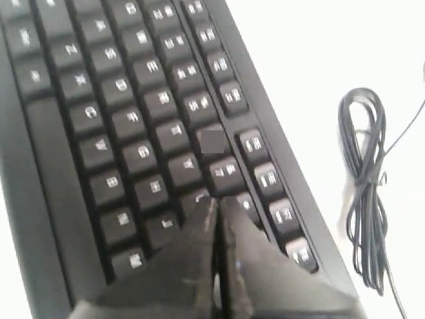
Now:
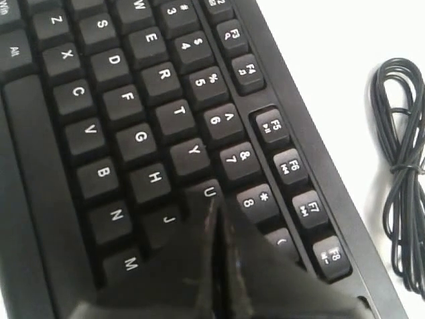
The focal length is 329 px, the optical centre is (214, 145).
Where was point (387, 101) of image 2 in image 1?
[351, 123]
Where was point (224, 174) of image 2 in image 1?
[213, 184]
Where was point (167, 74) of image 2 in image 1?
[166, 99]
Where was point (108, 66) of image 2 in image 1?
[116, 91]
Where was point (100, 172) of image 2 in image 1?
[109, 182]
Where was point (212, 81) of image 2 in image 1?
[203, 104]
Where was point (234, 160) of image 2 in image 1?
[221, 172]
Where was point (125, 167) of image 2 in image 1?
[130, 178]
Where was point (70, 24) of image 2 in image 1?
[83, 55]
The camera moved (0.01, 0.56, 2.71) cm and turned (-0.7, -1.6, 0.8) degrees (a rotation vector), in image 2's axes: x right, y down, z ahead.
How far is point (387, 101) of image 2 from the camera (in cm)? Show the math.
Same point in image 1: (351, 123)
Lens distortion: small
Corrected for the turn = (351, 123) rotated by (0.7, 1.6, -0.8) degrees = (362, 117)
Parallax in x = 362 − 387 = -25 px
Pixels from centre = 362 − 214 = 148 px
Depth = (focal length × move right − pixels from centre × move ahead) ÷ parallax = (329 × 0.01 − 148 × 2.71) ÷ (-25) = (3.29 − 401.08) ÷ (-25) = -397.79 ÷ (-25) = 15.9 cm
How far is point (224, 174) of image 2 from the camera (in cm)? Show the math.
Same point in image 1: (213, 184)
Lens distortion: small
Corrected for the turn = (213, 184) rotated by (0.7, 1.6, -0.8) degrees = (223, 180)
Parallax in y = 180 − 174 = 6 px, too small to triangulate
Estimated depth ≈ 13.7 cm
